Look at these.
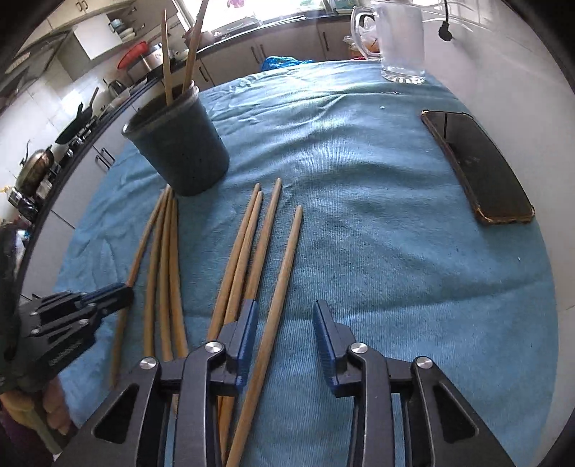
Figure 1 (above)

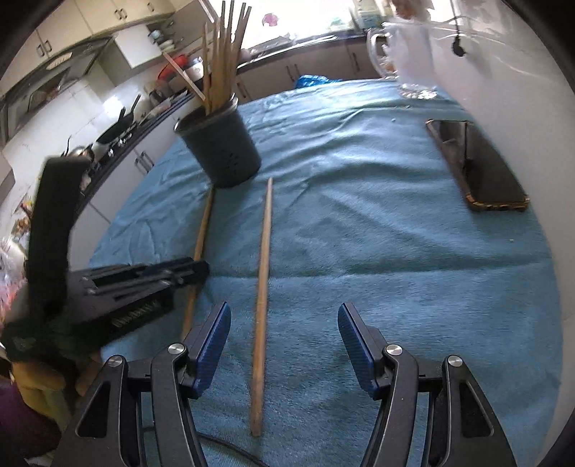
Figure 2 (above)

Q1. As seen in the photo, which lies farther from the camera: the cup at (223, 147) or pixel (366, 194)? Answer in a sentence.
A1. The cup at (223, 147) is the more distant one.

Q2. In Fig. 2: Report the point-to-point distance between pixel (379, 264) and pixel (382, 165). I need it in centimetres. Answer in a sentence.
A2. It's about 11.6 centimetres.

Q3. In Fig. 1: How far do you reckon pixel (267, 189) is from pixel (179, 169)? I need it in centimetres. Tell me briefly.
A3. About 8.8 centimetres apart.

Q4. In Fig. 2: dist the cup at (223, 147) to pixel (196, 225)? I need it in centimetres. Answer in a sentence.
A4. They're about 9.8 centimetres apart.

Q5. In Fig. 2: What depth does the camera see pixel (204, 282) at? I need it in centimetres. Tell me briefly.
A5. Roughly 19.4 centimetres.

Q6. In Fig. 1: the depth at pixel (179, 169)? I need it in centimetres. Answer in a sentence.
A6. The depth is 18.4 centimetres.

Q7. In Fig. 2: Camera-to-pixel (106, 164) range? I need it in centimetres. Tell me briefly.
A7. Looks like 87.4 centimetres.

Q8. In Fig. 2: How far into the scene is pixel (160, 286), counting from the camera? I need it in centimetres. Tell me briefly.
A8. Approximately 11.9 centimetres.

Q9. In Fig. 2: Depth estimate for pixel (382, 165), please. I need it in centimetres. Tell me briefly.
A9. Maybe 20.1 centimetres.

